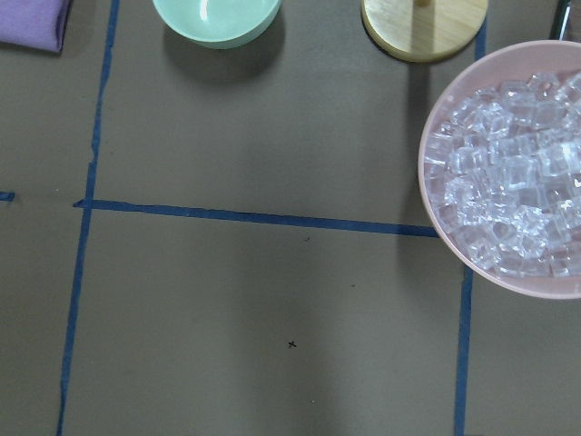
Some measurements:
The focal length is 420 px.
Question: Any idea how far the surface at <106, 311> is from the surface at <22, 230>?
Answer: 0.134 m

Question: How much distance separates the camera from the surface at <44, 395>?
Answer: 0.445 m

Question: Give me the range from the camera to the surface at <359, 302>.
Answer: 0.422 m

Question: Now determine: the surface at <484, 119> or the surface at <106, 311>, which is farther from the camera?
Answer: the surface at <106, 311>

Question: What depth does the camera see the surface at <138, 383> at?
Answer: 0.436 m

